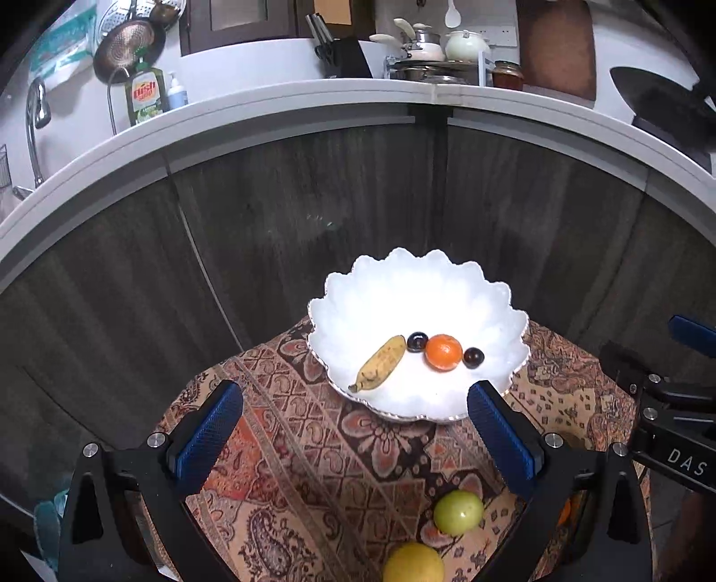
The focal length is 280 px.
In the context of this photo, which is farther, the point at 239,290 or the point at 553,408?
the point at 239,290

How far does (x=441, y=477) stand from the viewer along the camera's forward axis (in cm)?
24.0

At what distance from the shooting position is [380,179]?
43.5cm

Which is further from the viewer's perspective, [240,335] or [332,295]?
[240,335]

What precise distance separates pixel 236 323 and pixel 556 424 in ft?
1.607

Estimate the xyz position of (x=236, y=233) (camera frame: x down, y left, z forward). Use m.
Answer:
(-0.096, 0.162, 0.345)

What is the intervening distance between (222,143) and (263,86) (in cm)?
8.7

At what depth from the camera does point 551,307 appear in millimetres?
383

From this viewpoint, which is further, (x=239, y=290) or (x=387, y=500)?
(x=239, y=290)

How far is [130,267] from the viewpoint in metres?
0.270

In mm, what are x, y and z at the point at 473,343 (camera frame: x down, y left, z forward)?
(55, -165, 358)

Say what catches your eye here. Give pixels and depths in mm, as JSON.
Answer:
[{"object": "patterned cloth", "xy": [313, 448], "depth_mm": 276}, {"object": "orange", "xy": [443, 353], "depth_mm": 315}, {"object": "white counter", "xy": [278, 103], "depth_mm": 259}, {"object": "white scalloped bowl", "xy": [448, 278], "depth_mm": 412}, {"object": "dark plum", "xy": [417, 341], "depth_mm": 347}, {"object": "banana", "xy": [379, 364], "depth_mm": 320}]

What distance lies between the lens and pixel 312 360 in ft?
1.204

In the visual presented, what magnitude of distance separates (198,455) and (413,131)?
0.520 m

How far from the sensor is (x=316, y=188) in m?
0.380

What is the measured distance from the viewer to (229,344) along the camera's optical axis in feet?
1.423

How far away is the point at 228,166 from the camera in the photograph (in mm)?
288

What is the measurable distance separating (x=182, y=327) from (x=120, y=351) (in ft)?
0.392
